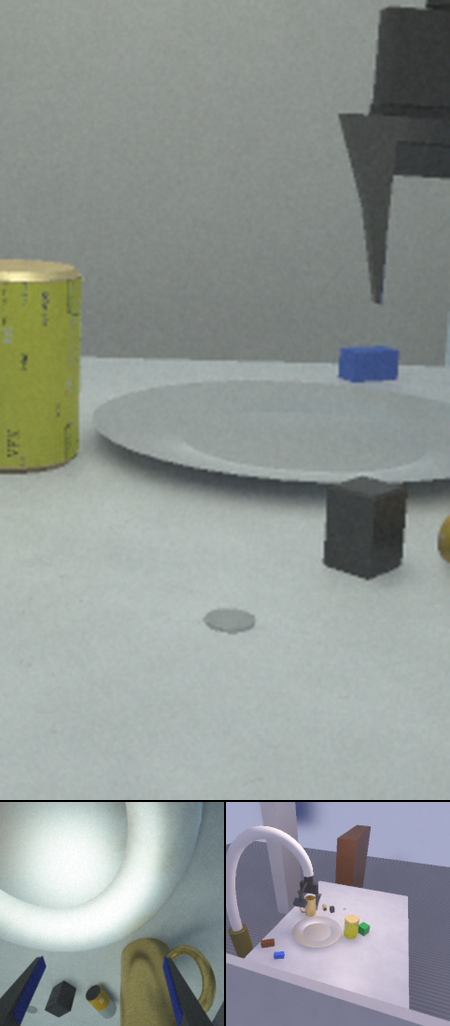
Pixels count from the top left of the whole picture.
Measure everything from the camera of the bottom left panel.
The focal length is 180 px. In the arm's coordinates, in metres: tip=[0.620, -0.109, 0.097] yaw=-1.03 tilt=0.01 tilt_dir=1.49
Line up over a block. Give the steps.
Block: pixel (61, 999)
Going straight down, the gripper lands at: (112, 895)
Error right in the picture ≈ -0.071 m
Error up in the picture ≈ -0.142 m
Picture right, in the arm's axes = (cos(yaw), sin(yaw)) = (cos(-1.03), sin(-1.03)) = (0.515, -0.857)
Picture up, in the arm's axes = (-sin(yaw), cos(yaw)) = (0.857, 0.515)
Move = error right · picture right + error up · picture up = -0.071 · (0.515, -0.857) + (-0.142) · (0.857, 0.515) = (-0.158, -0.012) m
New position = tip + move = (0.620, -0.109) + (-0.158, -0.012) = (0.462, -0.121) m
Distance to move = √((-0.158)² + (-0.012)²) = 0.158 m
Lined up to begin with (within 0.02 m)? 0.158 ≥ 0.02, so no
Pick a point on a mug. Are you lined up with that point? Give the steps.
Mug: pixel (151, 991)
Going straight down, the gripper lands at: (112, 895)
Error right in the picture ≈ 0.037 m
Error up in the picture ≈ -0.059 m
Picture right, in the arm's axes = (cos(yaw), sin(yaw)) = (cos(-1.03), sin(-1.03)) = (0.515, -0.857)
Picture up, in the arm's axes = (-sin(yaw), cos(yaw)) = (0.857, 0.515)
Move = error right · picture right + error up · picture up = 0.037 · (0.515, -0.857) + (-0.059) · (0.857, 0.515) = (-0.032, -0.062) m
New position = tip + move = (0.620, -0.109) + (-0.032, -0.062) = (0.588, -0.171) m
Distance to move = √((-0.032)² + (-0.062)²) = 0.070 m
Lined up (within 0.02 m)? 0.070 ≥ 0.02, so no
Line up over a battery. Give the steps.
Battery: pixel (100, 1001)
Going straight down, the gripper lands at: (112, 895)
Error right in the picture ≈ -0.019 m
Error up in the picture ≈ -0.156 m
Picture right, in the arm's axes = (cos(yaw), sin(yaw)) = (cos(-1.03), sin(-1.03)) = (0.515, -0.857)
Picture up, in the arm's axes = (-sin(yaw), cos(yaw)) = (0.857, 0.515)
Move = error right · picture right + error up · picture up = -0.019 · (0.515, -0.857) + (-0.156) · (0.857, 0.515) = (-0.143, -0.064) m
New position = tip + move = (0.620, -0.109) + (-0.143, -0.064) = (0.477, -0.173) m
Distance to move = √((-0.143)² + (-0.064)²) = 0.157 m
Lined up to begin with (within 0.02 m)? 0.157 ≥ 0.02, so no
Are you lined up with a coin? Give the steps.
Coin: pixel (32, 1009)
Going straight down, the gripper lands at: (112, 895)
Error right in the picture ≈ -0.141 m
Error up in the picture ≈ -0.214 m
Picture right, in the arm's axes = (cos(yaw), sin(yaw)) = (cos(-1.03), sin(-1.03)) = (0.515, -0.857)
Picture up, in the arm's axes = (-sin(yaw), cos(yaw)) = (0.857, 0.515)
Move = error right · picture right + error up · picture up = -0.141 · (0.515, -0.857) + (-0.214) · (0.857, 0.515) = (-0.256, 0.011) m
New position = tip + move = (0.620, -0.109) + (-0.256, 0.011) = (0.364, -0.098) m
Distance to move = √((-0.256)² + 0.011²) = 0.256 m
Lined up (within 0.02 m)? 0.256 ≥ 0.02, so no
